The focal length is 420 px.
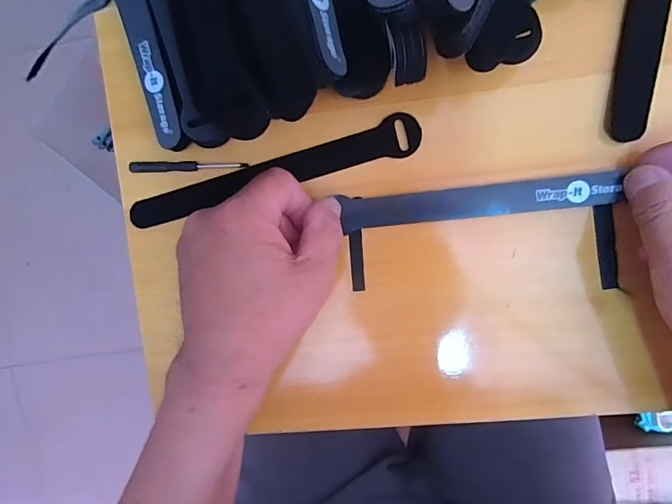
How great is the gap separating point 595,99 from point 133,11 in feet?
0.94

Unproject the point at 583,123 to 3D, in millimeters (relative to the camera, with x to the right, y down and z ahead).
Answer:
(152, -79, 263)

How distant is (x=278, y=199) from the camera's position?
0.23 m

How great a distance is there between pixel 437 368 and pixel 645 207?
0.44 meters

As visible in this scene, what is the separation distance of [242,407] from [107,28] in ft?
0.86

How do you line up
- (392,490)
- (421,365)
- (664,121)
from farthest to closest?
(421,365) > (392,490) > (664,121)

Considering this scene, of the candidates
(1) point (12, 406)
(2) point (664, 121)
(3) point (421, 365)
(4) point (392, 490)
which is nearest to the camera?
(2) point (664, 121)

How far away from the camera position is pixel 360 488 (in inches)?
15.79

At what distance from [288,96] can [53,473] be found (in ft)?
3.87

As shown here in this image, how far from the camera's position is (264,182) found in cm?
23.3

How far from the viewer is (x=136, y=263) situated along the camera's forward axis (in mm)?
296

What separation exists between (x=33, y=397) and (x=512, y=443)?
1046mm

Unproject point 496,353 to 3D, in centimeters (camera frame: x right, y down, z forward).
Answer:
(22.8, 14.4, 59.2)

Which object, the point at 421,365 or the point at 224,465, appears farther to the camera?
the point at 421,365

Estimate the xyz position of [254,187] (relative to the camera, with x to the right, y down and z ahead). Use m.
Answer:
(-0.044, -0.035, 0.228)

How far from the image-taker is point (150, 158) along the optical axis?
0.28 m

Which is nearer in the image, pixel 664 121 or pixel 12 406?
pixel 664 121

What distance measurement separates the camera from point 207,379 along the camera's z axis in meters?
0.21

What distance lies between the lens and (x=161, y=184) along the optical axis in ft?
0.94

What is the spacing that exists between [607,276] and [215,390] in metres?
0.24

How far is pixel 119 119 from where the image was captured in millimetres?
290

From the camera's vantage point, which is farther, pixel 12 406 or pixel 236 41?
pixel 12 406

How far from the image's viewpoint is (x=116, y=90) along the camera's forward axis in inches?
11.38
